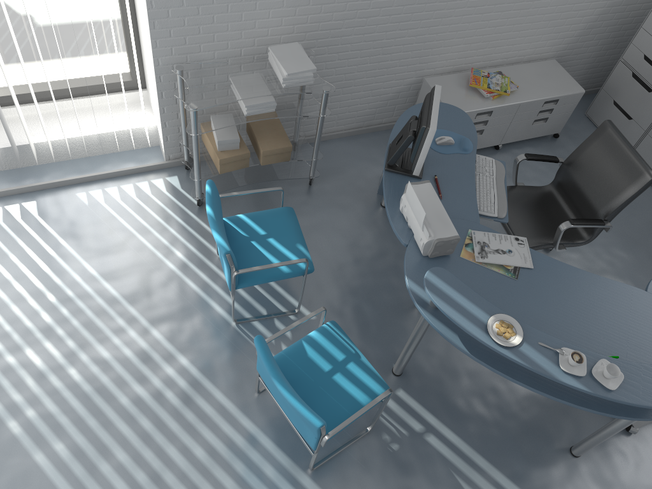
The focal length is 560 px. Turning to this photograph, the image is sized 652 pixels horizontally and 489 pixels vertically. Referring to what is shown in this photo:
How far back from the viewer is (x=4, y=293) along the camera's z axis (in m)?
3.20

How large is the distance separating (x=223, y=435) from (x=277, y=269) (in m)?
0.90

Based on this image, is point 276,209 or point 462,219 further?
point 276,209

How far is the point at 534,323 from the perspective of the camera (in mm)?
2657

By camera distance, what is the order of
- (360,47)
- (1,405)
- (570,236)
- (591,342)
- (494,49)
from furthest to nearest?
(494,49) → (360,47) → (570,236) → (1,405) → (591,342)

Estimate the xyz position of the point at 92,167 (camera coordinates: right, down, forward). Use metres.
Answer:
(-1.59, -0.53, 3.85)

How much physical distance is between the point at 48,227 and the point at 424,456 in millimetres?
2609

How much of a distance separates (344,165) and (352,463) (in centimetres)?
215

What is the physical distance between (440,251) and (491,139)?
78.1 inches

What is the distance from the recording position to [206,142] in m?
3.64

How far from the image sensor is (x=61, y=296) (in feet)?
10.6

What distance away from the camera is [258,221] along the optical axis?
325 cm

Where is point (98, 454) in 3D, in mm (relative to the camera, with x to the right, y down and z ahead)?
(-1112, 1025, 2759)

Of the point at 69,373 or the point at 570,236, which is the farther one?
the point at 570,236

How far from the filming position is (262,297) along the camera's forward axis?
342 centimetres

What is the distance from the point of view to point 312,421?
229 centimetres

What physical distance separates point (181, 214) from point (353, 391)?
1.73 meters

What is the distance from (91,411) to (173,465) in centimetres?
52

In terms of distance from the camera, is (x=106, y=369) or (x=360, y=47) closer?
(x=106, y=369)

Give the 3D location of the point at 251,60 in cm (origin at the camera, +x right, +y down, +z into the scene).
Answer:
(-45, -111, 342)

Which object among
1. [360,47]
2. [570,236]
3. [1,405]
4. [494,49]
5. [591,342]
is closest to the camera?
[591,342]

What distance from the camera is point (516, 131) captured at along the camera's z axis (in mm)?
4442

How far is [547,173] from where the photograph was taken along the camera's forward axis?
4.46 meters
